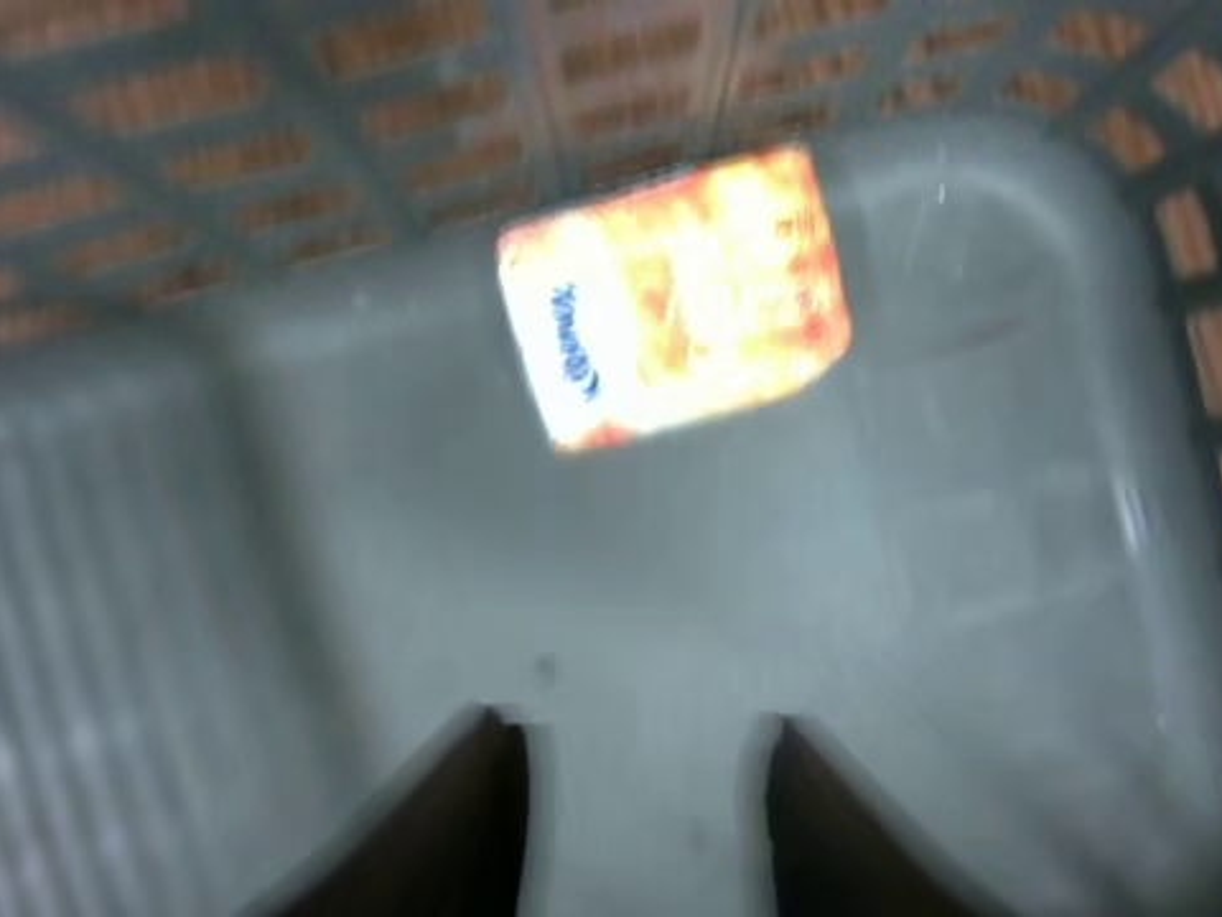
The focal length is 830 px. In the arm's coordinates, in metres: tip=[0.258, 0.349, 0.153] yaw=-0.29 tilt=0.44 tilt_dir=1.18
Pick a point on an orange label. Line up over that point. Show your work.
Orange label: pixel (678, 317)
Spot straight below the gripper: (613, 580)
Gap right in the picture ≈ 0.014 m
Gap up in the picture ≈ 0.066 m
Picture right, in the arm's axes = (cos(yaw), sin(yaw)) = (cos(-0.29), sin(-0.29)) = (0.958, -0.286)
Picture up, in the arm's axes = (-sin(yaw), cos(yaw)) = (0.286, 0.958)
Move = gap right × picture right + gap up × picture up = 0.014 × (0.958, -0.286) + 0.066 × (0.286, 0.958) = (0.032, 0.059) m
New position = tip + move = (0.258, 0.349) + (0.032, 0.059) = (0.290, 0.408) m
Distance to move = √(0.032² + 0.059²) = 0.067 m
Lined up before the move (within 0.02 m)? 0.067 ≥ 0.02, so no
